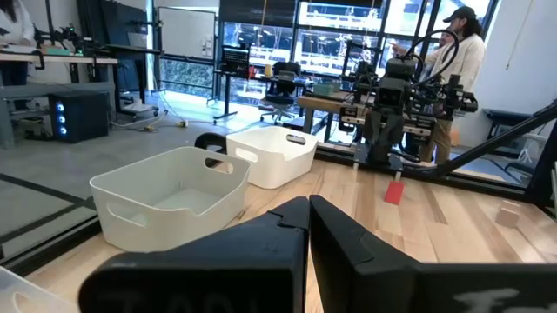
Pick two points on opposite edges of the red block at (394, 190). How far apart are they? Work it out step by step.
Actual size ≈ 4.5 cm
Endpoints: (391, 202), (397, 181)
Size in the image = sqrt((397 - 391)^2 + (202 - 181)^2) = 22 px
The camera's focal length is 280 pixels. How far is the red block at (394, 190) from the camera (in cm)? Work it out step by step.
Depth = focal length * actual size / size in the image = 280 * 4.5 / 22 = 57.3 cm
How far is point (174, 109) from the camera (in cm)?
436.9
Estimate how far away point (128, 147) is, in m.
2.883
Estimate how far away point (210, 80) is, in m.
4.708
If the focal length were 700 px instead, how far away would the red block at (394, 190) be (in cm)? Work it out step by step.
Depth = focal length * actual size / size in the image = 700 * 4.5 / 22 = 143.2 cm
